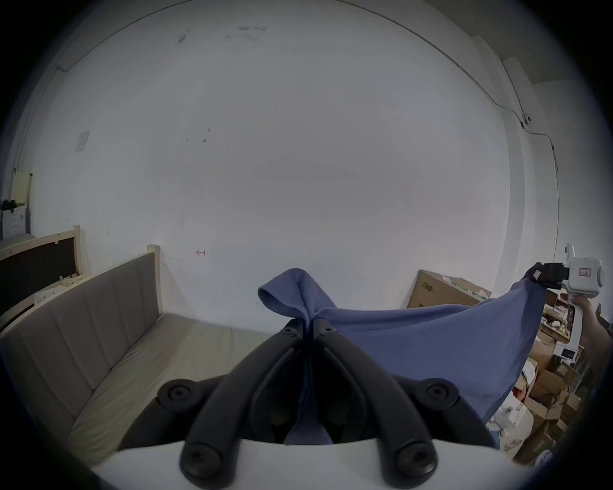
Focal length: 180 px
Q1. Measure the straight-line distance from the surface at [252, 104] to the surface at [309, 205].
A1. Approximately 0.608 m.

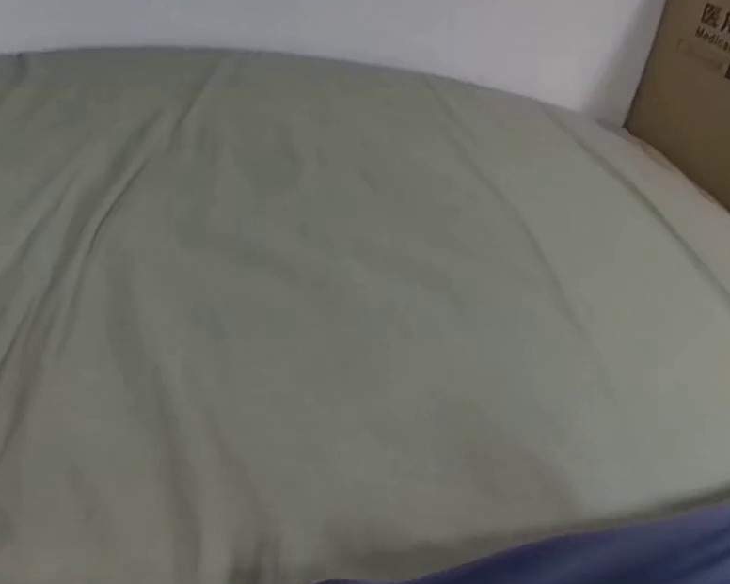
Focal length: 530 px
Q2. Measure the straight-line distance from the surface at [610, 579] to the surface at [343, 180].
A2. Approximately 0.292 m.

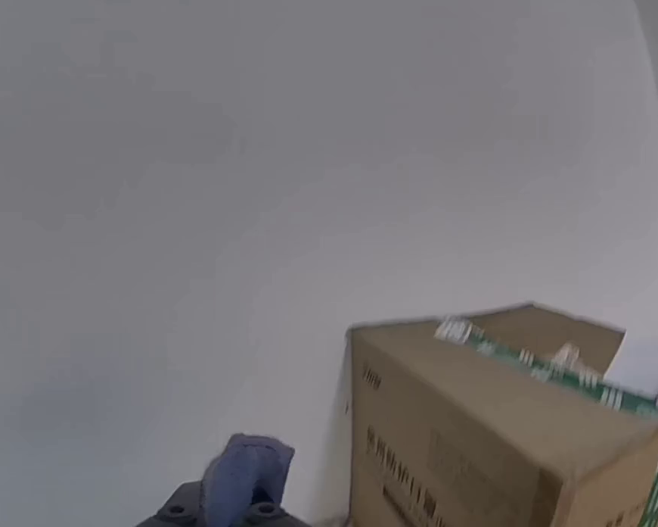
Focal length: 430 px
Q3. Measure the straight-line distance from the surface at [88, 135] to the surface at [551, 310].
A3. Approximately 1.193 m.

